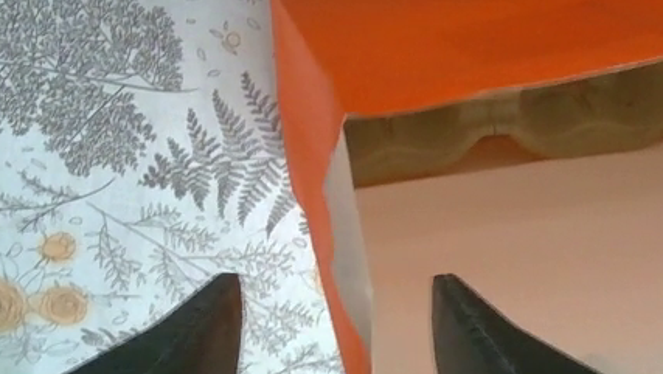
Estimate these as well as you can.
What is the Euclidean distance between the surface at column 174, row 238 and the surface at column 477, row 322?
Options: 6 inches | 13 inches
13 inches
What is the Euclidean distance between the surface at column 5, row 120 and the surface at column 84, row 236?
Options: 3 inches | 2 inches
3 inches
What is the Euclidean distance between the surface at column 491, row 159 and the surface at column 542, row 363?
Options: 11 inches | 16 inches
11 inches
Pick the nearer of the surface at column 542, row 363 and the surface at column 84, row 236.
Options: the surface at column 542, row 363 | the surface at column 84, row 236
the surface at column 542, row 363
Report the depth value at the surface at column 477, row 322.
Options: 2 inches | 4 inches
4 inches
